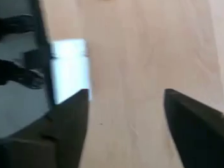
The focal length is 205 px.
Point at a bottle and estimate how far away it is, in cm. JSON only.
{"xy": [69, 71], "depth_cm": 25.5}
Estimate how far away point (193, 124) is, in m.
0.07
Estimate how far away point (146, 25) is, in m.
0.23
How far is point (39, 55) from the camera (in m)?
0.27
